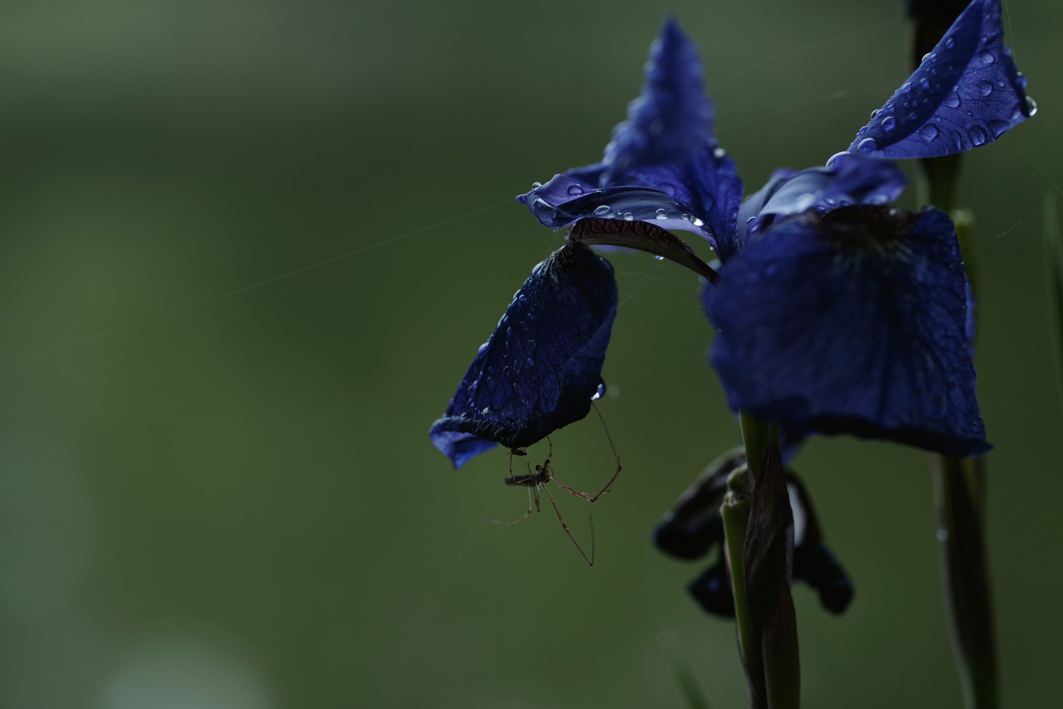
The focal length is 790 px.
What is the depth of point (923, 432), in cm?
10.5
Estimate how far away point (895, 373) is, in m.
0.105
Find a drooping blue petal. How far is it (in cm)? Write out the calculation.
Position in the image: (851, 330)
Opposite edges: (722, 272), (972, 381)
Apparent size = √((972 − 722)² + (381 − 272)²) = 273 px
True size ≈ 3.7 cm
Depth = focal length × true size ÷ apparent size = 790 × 3.7 ÷ 273 = 10.7 cm
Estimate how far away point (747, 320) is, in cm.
10.5
